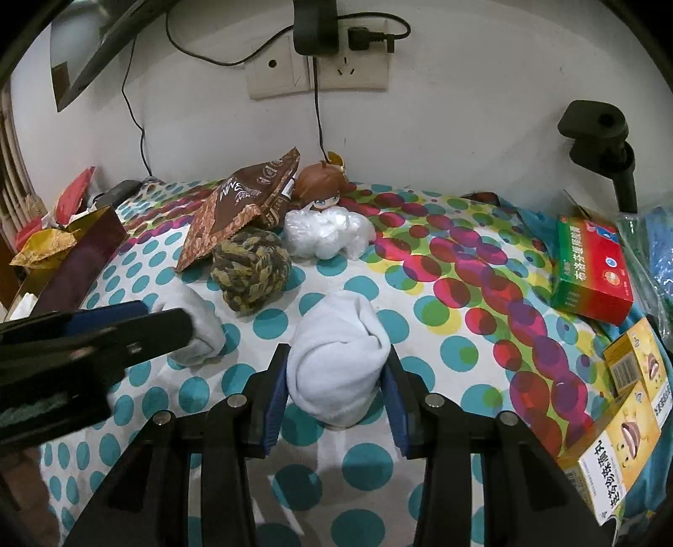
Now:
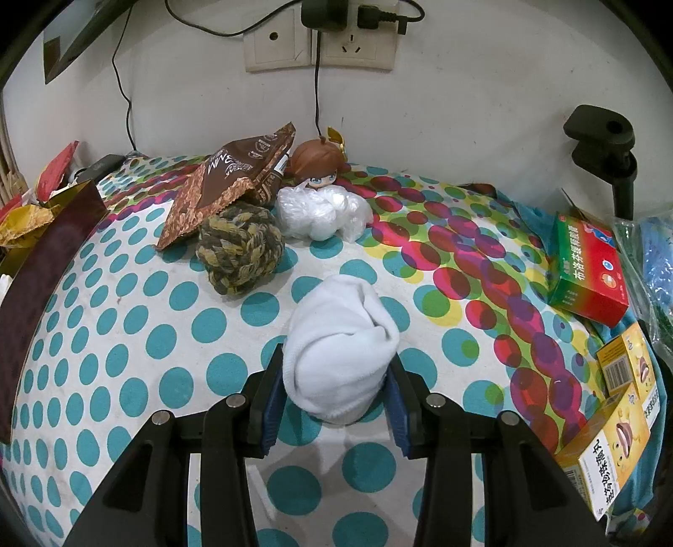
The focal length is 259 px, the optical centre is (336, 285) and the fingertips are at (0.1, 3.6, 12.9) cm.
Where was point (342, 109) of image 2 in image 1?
[344, 130]
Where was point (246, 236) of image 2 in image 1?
[255, 258]
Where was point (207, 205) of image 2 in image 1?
[220, 230]
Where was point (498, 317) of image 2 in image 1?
[498, 323]
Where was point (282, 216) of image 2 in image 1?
[289, 238]
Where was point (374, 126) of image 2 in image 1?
[375, 144]
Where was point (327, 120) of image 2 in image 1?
[330, 142]
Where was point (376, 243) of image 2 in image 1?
[379, 259]
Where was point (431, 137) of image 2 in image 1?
[430, 151]
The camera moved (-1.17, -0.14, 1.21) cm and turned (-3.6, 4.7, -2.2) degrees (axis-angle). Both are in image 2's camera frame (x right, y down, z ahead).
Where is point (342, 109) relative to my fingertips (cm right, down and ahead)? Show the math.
In image 1: (344, 130)
Lens distortion: large, but it mostly cancels out here
With the camera's turn undone = (344, 130) rotated by (3.6, -4.7, 2.2) degrees = (329, 107)
Disparity in x = 329 - 342 = -13 px
Pixels from centre = 329 - 336 = -7 px
Depth = (focal length * move right - pixels from centre * move ahead) / disparity = (259 * (-1.17) - (-7) * 1.21) / (-13) = (-303.03 - (-8.47)) / (-13) = -294.56 / (-13) = 22.7 cm
Right of the camera: about 0.7 cm
Down from the camera: about -18.6 cm
Offset = (right, down, depth) - fingertips = (0.7, -18.6, 22.7) - (0.1, 3.6, 12.9) = (0.6, -22.2, 9.8) cm
Would the fingertips close on that exact spot? no
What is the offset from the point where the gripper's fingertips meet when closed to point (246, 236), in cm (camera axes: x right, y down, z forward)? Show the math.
In image 1: (255, 258)
Lens distortion: small
With the camera's turn undone = (255, 258) rotated by (3.6, -4.7, 2.2) degrees = (232, 237)
Disparity in x = 232 - 246 = -14 px
Pixels from centre = 232 - 336 = -104 px
Depth = (focal length * move right - pixels from centre * move ahead) / disparity = (259 * (-1.17) - (-104) * 1.21) / (-14) = (-303.03 - (-125.84)) / (-14) = -177.19 / (-14) = 12.7 cm
Right of the camera: about -4.6 cm
Down from the camera: about -2.5 cm
Offset = (right, down, depth) - fingertips = (-4.6, -2.5, 12.7) - (0.1, 3.6, 12.9) = (-4.7, -6.1, -0.2) cm
Would the fingertips close on that exact spot? no
